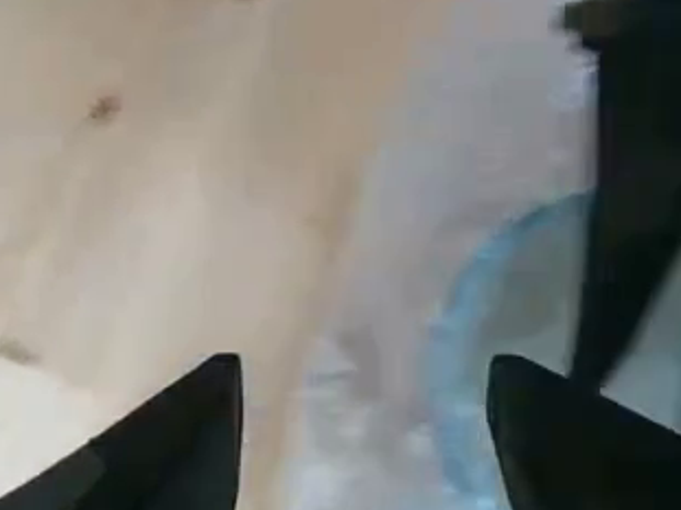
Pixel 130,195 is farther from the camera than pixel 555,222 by 10.2 cm.
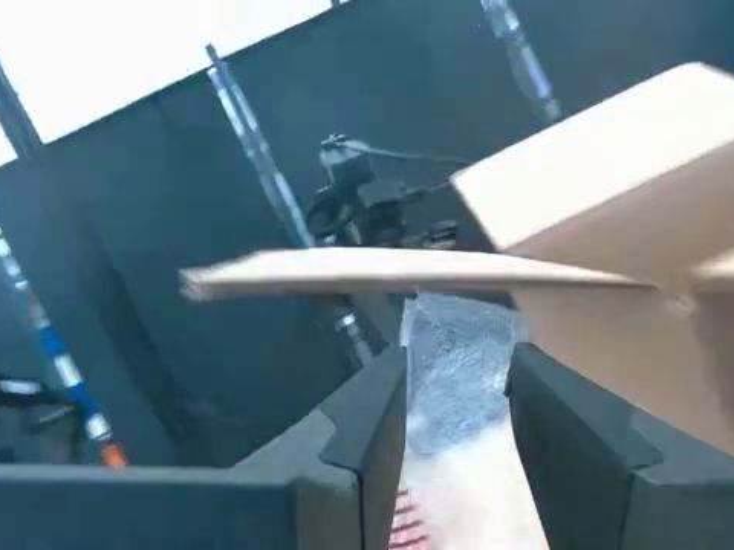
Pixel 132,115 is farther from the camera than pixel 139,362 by 16.7 cm.
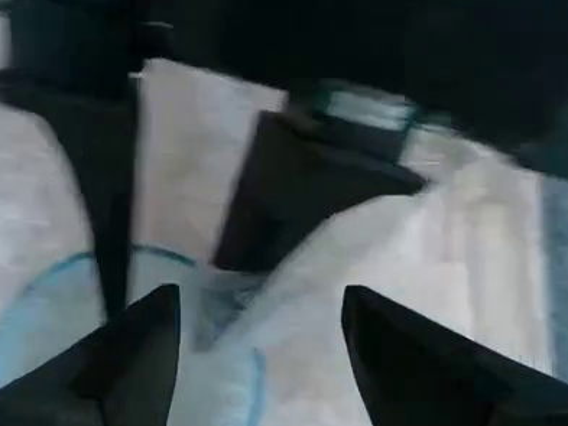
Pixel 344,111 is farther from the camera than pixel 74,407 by 5.4 cm.
